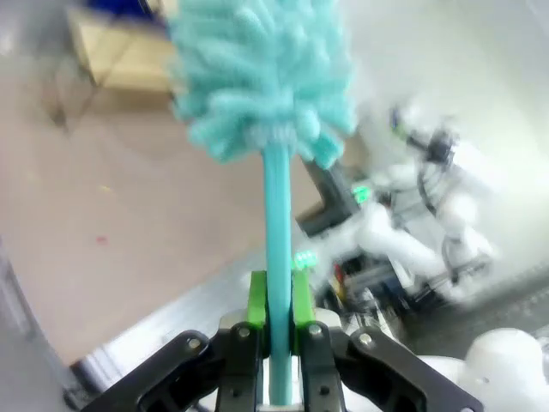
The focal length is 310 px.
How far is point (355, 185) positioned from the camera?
228.0 cm

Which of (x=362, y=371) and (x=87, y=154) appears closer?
(x=362, y=371)

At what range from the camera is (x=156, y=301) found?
0.56 metres

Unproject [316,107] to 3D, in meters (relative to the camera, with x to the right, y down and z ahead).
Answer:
(0.016, -0.040, 0.117)

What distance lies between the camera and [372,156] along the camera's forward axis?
11.336ft

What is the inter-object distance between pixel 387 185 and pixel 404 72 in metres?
1.79

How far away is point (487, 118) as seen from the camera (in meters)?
2.78

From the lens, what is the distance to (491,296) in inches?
121.58

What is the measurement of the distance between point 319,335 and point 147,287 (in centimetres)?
54.3

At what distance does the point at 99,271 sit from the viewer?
49.4 cm

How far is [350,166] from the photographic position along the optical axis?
90.53 inches

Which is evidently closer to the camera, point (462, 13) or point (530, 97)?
point (530, 97)

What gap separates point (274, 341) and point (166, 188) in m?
0.65

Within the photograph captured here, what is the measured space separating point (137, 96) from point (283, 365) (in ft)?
2.67

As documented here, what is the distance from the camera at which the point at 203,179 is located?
2.696ft

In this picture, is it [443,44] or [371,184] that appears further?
[443,44]

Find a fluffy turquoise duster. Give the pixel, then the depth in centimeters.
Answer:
[262, 76], 10.4 centimeters

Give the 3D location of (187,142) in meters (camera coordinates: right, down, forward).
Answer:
(-0.246, -0.192, 0.832)
